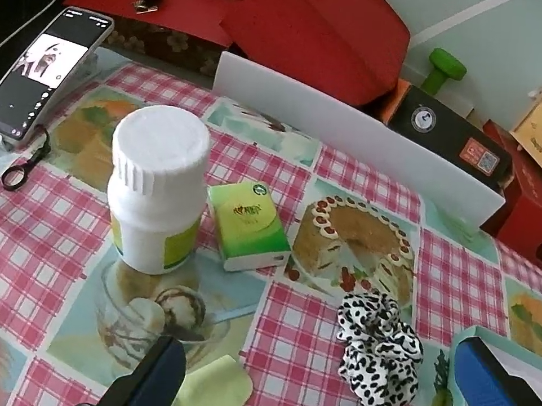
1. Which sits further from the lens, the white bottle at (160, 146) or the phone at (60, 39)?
The phone, by depth.
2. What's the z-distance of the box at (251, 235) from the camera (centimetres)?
The box at (251, 235) sits about 23.8 centimetres away.
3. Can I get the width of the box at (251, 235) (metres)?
I'd estimate 0.047 metres.
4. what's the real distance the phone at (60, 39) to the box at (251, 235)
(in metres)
Roughly 0.293 metres.
